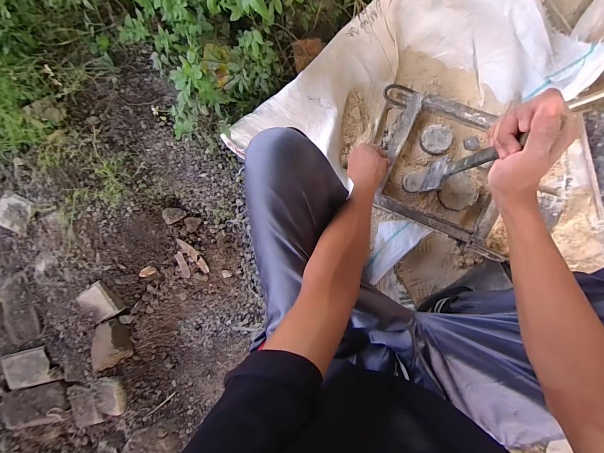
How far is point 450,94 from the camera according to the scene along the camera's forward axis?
69.0 centimetres

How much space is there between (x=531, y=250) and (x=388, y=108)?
19.29 inches

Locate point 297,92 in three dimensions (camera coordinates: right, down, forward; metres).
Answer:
(-0.010, -0.298, 0.642)

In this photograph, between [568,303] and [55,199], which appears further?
[55,199]

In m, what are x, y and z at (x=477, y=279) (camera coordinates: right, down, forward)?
(0.386, 0.116, 0.634)

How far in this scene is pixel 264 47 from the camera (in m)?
0.616

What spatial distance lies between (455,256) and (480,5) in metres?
0.569

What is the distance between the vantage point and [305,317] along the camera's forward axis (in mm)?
282

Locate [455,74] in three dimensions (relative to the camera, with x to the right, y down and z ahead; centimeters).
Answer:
(36.3, -36.0, 68.3)

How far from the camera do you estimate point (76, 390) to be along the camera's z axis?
0.792 meters

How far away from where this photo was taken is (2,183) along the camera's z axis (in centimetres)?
87.2

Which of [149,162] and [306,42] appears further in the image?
[149,162]

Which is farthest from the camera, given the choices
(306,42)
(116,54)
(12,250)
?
(12,250)

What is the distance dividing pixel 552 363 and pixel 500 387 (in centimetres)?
8.0

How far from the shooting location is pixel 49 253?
787mm

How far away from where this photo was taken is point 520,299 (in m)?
0.339

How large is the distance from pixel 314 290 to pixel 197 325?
0.625m

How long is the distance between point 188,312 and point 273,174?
0.631 m

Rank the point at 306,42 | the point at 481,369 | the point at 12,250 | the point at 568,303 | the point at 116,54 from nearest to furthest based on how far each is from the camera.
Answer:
1. the point at 568,303
2. the point at 481,369
3. the point at 306,42
4. the point at 116,54
5. the point at 12,250

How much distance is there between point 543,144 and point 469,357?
0.880 ft

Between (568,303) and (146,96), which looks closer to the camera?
(568,303)

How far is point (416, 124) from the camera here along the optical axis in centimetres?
60.5

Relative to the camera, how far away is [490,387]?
1.203 feet
